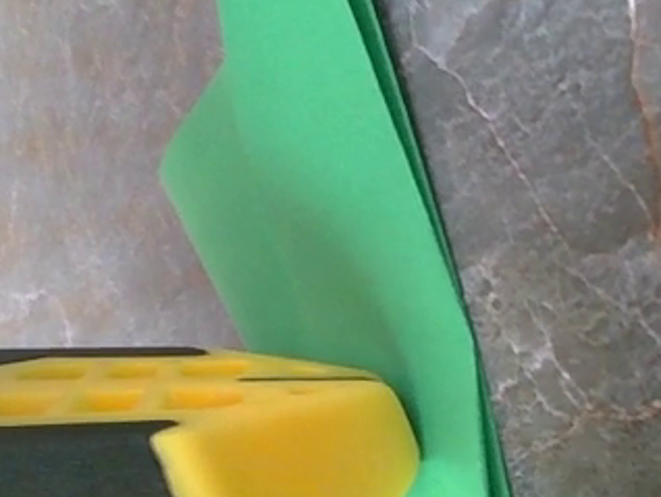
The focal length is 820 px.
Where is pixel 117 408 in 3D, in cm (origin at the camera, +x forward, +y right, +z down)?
(11.4, -2.9, 2.2)

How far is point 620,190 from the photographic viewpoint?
0.085 m

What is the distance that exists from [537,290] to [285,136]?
0.168 feet

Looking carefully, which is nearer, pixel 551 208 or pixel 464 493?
pixel 551 208

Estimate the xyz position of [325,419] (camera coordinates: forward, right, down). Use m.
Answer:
(0.109, -0.001, 0.023)

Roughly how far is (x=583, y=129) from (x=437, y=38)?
2.6 centimetres

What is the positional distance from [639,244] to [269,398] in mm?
53

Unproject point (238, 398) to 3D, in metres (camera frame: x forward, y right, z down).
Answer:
(0.113, -0.012, 0.021)

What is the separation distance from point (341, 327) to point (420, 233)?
27 millimetres

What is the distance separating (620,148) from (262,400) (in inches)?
2.22

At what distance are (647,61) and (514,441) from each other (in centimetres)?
5.2

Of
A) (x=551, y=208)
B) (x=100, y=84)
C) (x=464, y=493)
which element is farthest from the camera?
(x=100, y=84)

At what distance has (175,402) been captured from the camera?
114mm

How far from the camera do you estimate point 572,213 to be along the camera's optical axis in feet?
0.298

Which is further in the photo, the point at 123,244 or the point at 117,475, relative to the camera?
the point at 123,244

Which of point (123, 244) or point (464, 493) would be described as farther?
point (123, 244)

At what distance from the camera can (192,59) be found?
0.161 metres

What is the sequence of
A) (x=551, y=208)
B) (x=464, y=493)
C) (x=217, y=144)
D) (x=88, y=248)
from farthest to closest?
(x=88, y=248) → (x=217, y=144) → (x=464, y=493) → (x=551, y=208)

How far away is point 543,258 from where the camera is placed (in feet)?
0.314

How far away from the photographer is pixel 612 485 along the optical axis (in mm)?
92

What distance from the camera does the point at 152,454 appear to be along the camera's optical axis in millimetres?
95

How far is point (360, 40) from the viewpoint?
4.48 inches

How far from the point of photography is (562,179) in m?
0.092
